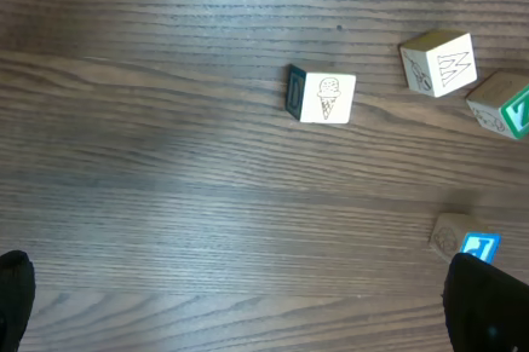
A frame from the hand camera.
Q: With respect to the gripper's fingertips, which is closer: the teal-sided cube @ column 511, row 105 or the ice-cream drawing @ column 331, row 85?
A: The ice-cream drawing
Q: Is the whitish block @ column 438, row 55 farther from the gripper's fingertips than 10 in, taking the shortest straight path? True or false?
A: False
